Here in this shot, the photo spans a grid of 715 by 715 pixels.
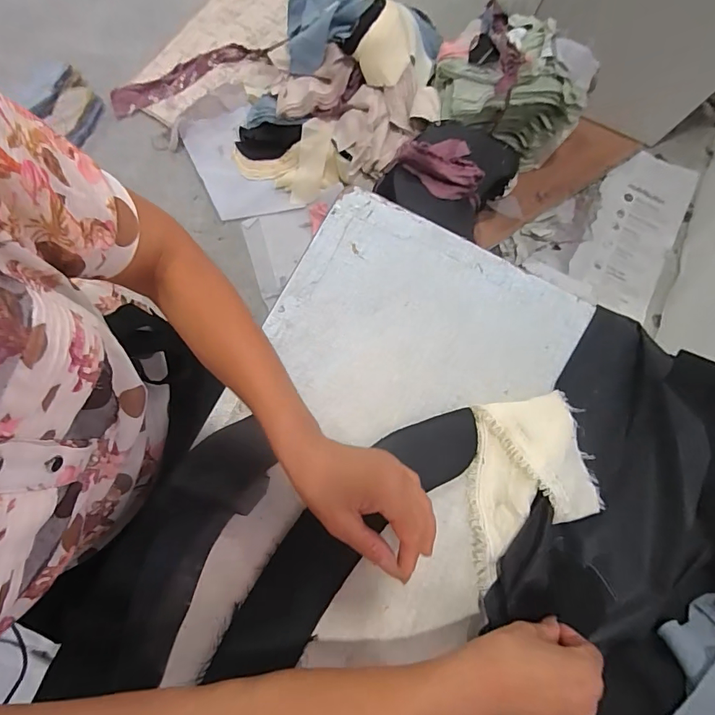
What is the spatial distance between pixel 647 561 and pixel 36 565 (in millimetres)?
466

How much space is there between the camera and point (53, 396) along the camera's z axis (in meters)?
0.232

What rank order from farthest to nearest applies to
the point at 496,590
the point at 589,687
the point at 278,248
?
the point at 278,248 > the point at 496,590 > the point at 589,687

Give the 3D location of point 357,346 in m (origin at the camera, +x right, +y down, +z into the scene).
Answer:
(-0.002, -0.010, 0.436)

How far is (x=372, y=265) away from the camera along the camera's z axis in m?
0.461

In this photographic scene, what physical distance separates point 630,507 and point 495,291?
0.772 ft

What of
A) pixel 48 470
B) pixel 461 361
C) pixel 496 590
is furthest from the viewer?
pixel 461 361

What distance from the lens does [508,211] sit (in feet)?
3.381

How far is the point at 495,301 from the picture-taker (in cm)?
47.3

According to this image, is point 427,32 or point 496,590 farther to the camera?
point 427,32

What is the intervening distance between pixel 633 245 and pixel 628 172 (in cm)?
17.7

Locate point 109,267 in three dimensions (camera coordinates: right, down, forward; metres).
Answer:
(-0.165, -0.059, 0.278)

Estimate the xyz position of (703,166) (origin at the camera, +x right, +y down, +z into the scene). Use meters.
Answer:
(0.814, -0.450, 1.149)

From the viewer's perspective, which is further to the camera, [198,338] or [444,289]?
[444,289]

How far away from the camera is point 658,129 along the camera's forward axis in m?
1.101

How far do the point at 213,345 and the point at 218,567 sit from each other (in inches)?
7.77

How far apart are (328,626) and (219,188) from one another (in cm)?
84.7

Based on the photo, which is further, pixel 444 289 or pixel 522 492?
pixel 444 289

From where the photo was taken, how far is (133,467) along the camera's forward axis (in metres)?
0.396

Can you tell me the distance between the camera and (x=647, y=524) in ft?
1.303

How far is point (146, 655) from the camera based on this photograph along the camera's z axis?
1.050 feet

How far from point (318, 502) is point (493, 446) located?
0.665ft

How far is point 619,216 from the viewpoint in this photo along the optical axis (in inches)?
42.31
